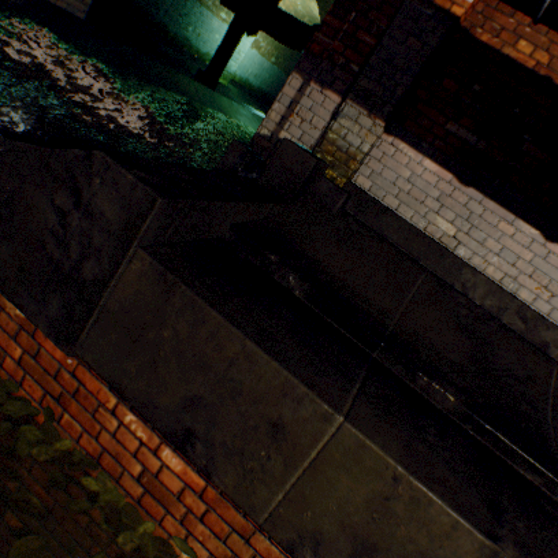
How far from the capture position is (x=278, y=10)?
9.66 meters

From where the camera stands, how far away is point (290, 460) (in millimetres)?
2036

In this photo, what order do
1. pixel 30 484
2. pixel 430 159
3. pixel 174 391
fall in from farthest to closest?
pixel 430 159 > pixel 30 484 > pixel 174 391

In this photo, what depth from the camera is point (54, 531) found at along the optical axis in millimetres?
2733

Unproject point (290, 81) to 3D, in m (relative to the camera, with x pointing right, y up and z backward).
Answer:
(0.12, 1.95, -4.14)

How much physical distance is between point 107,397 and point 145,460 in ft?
1.26

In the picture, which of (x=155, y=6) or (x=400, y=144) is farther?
(x=155, y=6)

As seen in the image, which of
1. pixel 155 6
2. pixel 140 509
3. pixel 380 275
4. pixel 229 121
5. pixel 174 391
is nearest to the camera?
pixel 174 391

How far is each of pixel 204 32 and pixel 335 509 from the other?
56.8ft

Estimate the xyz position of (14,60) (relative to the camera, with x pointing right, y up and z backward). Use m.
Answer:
(-2.65, 2.22, -4.47)

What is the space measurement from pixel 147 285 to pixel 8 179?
38.1 inches

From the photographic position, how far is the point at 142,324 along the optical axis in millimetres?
2223

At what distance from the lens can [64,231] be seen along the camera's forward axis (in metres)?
2.28

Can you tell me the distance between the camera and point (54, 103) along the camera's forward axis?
403 cm

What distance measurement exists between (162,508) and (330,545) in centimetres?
92

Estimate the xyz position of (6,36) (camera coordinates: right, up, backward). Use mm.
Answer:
(-2788, 2518, -4534)

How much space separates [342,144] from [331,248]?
1026 mm

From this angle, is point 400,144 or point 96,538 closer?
point 96,538

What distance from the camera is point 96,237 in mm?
2218

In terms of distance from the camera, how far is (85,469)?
258 centimetres

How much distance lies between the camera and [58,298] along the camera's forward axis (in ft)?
7.75

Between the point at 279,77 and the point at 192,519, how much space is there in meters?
22.9

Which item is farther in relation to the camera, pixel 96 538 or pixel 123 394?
pixel 96 538
